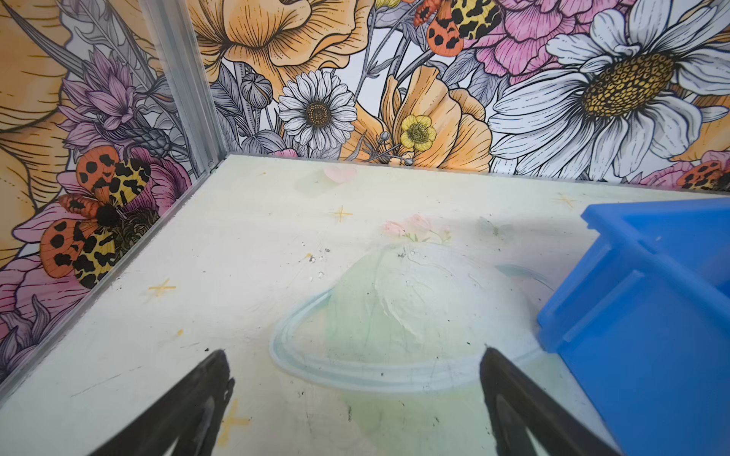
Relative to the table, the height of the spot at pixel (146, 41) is 150 mm.
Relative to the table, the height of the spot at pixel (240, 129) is 23 mm.
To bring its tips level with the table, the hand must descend 108 mm.
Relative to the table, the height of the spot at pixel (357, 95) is 89 mm.
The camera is 207 mm above the table.
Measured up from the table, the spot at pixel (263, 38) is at 153 mm.
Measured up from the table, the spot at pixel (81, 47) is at 156 mm.
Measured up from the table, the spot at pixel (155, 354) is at 0 mm.
